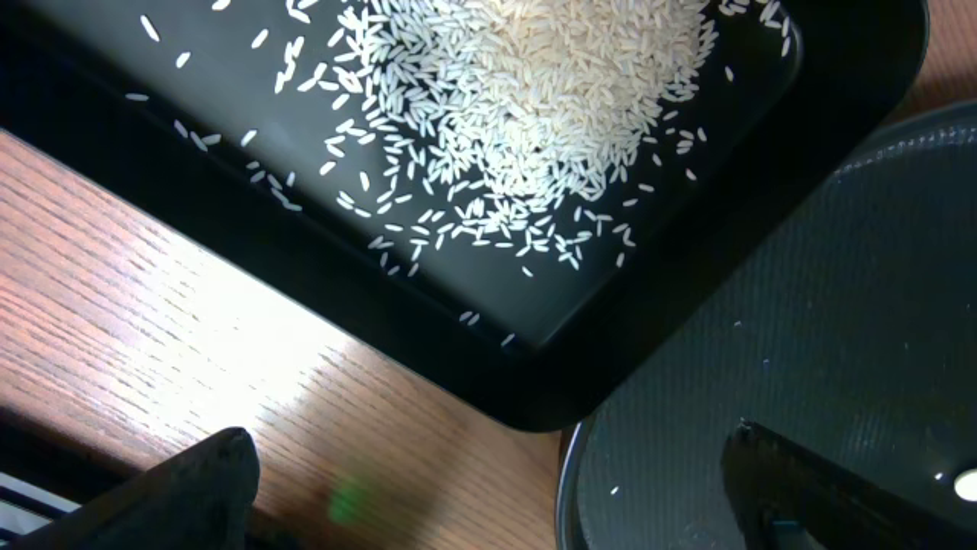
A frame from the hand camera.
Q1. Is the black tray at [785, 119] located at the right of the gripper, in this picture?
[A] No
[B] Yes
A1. [B]

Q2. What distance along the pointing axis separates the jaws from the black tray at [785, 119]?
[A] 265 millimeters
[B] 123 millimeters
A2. [B]

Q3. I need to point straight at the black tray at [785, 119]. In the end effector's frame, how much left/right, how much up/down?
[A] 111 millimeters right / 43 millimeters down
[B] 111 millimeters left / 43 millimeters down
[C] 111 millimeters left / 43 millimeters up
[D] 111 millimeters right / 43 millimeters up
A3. [D]

